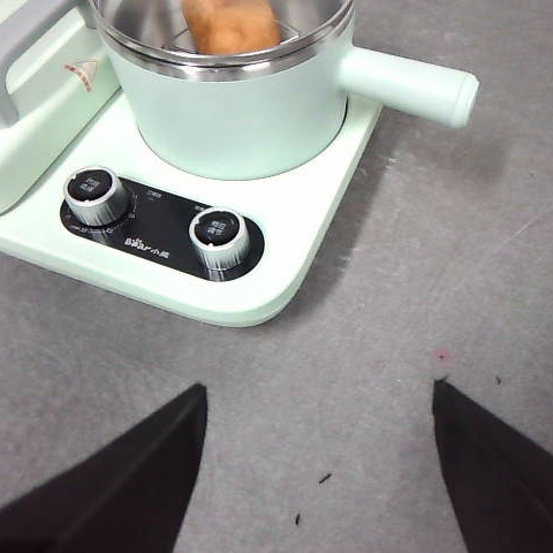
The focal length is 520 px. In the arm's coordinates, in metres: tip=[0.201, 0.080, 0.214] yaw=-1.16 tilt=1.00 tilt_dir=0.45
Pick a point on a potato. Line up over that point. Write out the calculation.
Potato: at (229, 23)
Where the gripper would land: (338, 542)
Offset right in the picture ≈ -0.055 m
Offset up in the picture ≈ 0.251 m
Picture right, in the arm's axes = (cos(yaw), sin(yaw)) = (cos(-1.16), sin(-1.16)) = (0.399, -0.917)
Picture up, in the arm's axes = (-sin(yaw), cos(yaw)) = (0.917, 0.399)
Move = offset right × picture right + offset up × picture up = -0.055 × (0.399, -0.917) + 0.251 × (0.917, 0.399) = (0.208, 0.151) m
Goal = tip + move = (0.201, 0.080) + (0.208, 0.151) = (0.409, 0.231) m
Length of the move = √(0.208² + 0.151²) = 0.257 m
Lined up to begin with (within 0.02 m)? 0.257 ≥ 0.02, so no
